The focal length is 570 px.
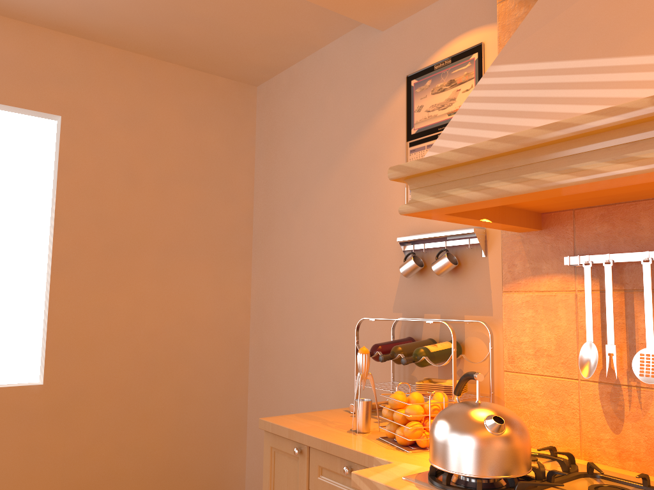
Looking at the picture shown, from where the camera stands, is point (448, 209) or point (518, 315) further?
point (518, 315)

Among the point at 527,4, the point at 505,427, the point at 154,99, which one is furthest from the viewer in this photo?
the point at 154,99

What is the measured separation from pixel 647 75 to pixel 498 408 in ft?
2.61

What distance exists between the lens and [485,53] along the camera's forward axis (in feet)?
7.16

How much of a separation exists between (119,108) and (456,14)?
72.9 inches

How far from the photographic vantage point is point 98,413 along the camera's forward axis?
2918 millimetres

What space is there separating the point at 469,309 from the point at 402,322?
0.36 meters

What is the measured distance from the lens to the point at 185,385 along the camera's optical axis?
10.5ft

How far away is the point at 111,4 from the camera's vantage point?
8.76ft

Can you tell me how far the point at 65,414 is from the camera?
2.82 meters

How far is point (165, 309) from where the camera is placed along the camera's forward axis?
317 cm

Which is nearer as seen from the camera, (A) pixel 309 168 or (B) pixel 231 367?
(A) pixel 309 168

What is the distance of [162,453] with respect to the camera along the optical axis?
3.10 meters

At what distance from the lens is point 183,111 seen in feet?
10.9

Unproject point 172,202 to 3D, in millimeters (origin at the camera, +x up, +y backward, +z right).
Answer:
(243, -3246, -884)

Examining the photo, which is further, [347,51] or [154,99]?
[154,99]

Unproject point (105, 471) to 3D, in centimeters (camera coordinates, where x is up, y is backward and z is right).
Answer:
(-117, -292, -114)

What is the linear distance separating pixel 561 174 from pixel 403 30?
5.40 ft

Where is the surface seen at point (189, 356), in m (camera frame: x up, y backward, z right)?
(-0.64, -3.23, -0.79)

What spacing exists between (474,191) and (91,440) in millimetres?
2468

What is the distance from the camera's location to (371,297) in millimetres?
2604

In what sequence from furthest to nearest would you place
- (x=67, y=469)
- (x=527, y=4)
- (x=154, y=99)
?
(x=154, y=99) → (x=67, y=469) → (x=527, y=4)

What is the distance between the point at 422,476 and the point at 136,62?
272 cm
